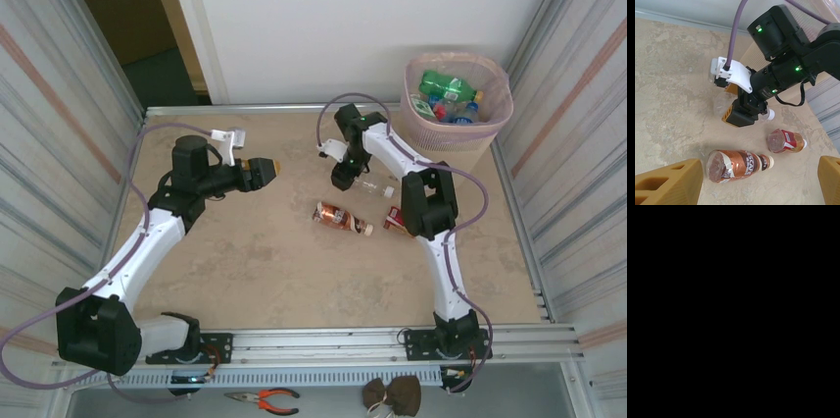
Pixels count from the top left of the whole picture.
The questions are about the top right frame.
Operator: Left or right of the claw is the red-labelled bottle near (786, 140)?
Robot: Right.
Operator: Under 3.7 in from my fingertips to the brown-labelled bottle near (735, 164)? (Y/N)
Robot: N.
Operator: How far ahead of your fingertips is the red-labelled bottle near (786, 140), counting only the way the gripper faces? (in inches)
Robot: 10.8 in.
